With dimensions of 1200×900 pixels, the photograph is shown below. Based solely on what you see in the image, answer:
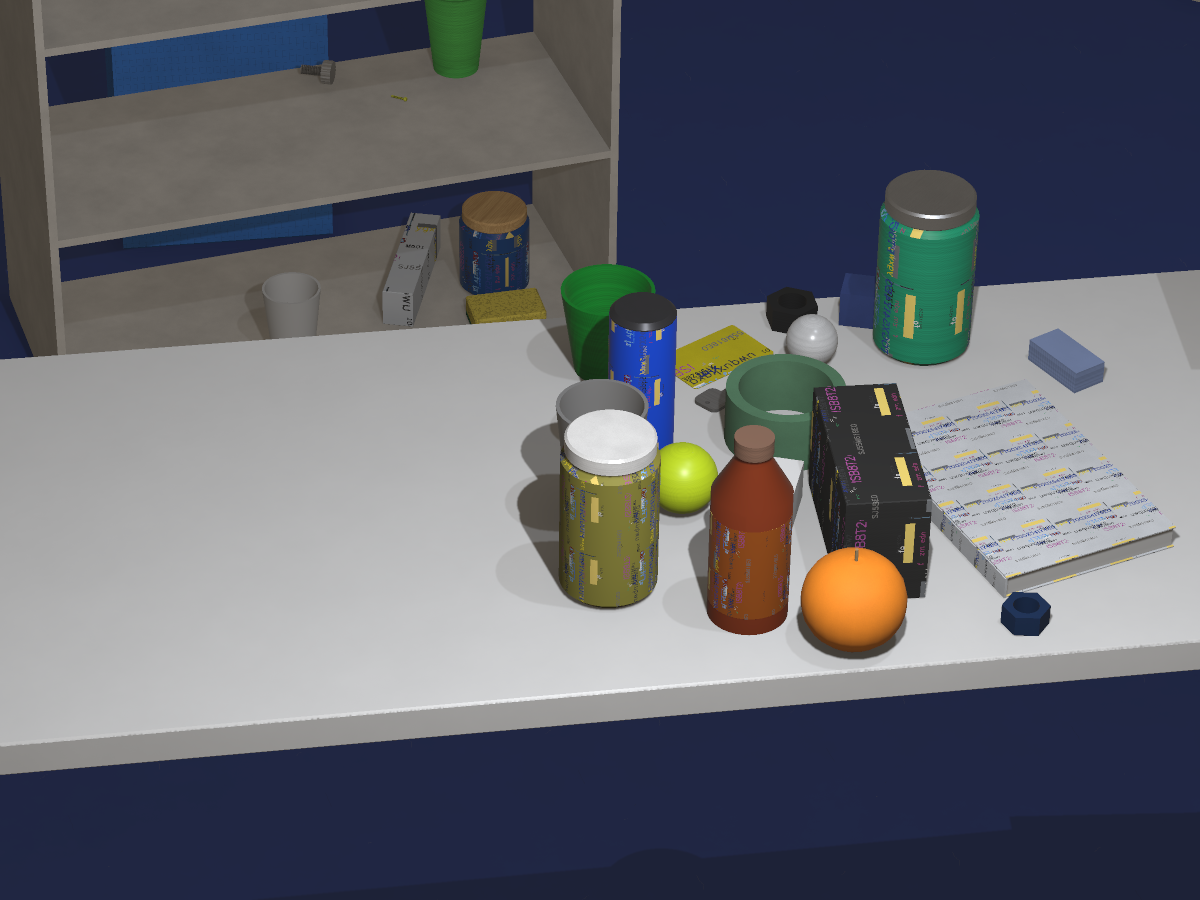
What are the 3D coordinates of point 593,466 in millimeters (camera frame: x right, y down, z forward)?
(-5, 12, 3120)

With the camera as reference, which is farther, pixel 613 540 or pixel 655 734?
pixel 655 734

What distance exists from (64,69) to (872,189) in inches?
43.37

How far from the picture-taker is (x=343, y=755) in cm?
447.6

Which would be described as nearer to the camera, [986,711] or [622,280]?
[622,280]

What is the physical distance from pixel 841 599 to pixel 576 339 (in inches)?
16.43

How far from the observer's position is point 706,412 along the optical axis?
3.410 m

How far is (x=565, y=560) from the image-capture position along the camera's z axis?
3.187 meters

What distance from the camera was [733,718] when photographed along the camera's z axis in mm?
4536

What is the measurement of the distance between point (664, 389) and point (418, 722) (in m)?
0.373

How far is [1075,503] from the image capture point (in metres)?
3.283

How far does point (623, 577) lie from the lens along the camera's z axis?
317.4 cm

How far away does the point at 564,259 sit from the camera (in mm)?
5256

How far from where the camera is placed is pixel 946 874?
4333mm

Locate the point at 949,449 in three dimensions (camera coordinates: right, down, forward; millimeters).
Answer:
(277, 0, 3340)

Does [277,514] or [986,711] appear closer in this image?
[277,514]

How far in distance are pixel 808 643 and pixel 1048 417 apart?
340 millimetres
